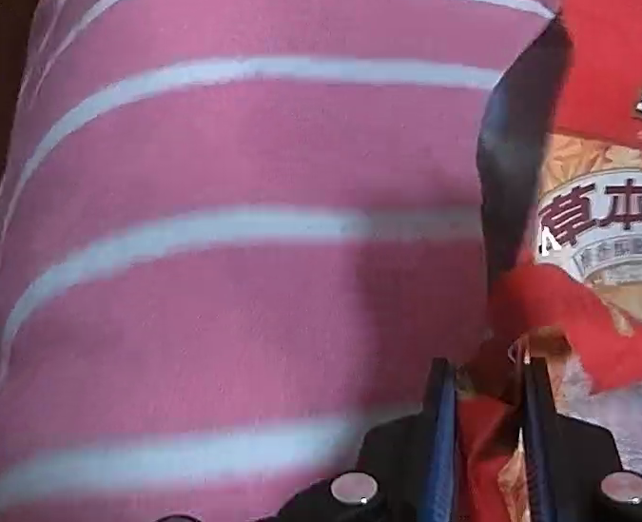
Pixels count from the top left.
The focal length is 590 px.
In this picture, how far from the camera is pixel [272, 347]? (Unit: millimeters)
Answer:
Approx. 158 mm.
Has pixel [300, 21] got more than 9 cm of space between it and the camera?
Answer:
Yep.
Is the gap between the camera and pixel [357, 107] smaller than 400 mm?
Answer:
Yep.
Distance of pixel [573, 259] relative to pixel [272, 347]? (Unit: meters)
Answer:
Approx. 0.082 m.
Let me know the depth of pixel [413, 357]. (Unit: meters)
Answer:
Approx. 0.164 m.
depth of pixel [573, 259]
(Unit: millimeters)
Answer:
Approx. 135 mm.
